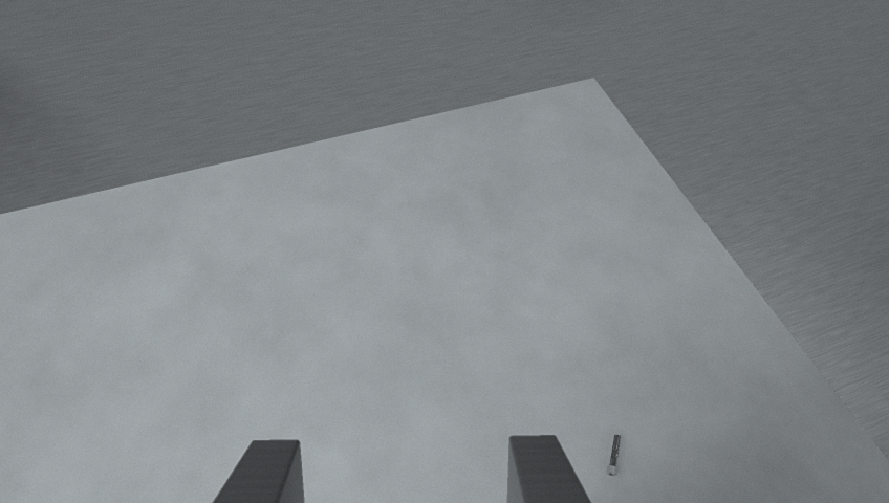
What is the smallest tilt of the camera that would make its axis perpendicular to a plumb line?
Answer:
56°
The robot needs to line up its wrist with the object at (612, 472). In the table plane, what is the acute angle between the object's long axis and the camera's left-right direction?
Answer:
72°
